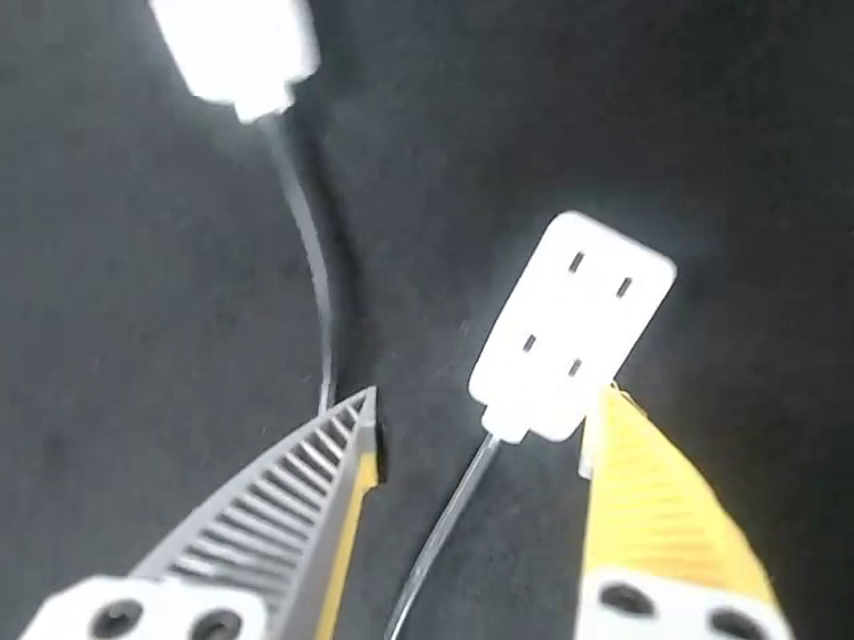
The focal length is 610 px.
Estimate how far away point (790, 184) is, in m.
0.150
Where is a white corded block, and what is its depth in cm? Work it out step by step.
Position in the image: (242, 52)
Endpoints: (176, 60), (318, 60)
Apparent span = 318 - 176 = 142 px
Physical span ≈ 3.5 cm
Distance = focal length * physical span / apparent span = 610 * 3.5 / 142 = 15.0 cm
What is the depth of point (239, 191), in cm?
17.3
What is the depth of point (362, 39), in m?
0.161
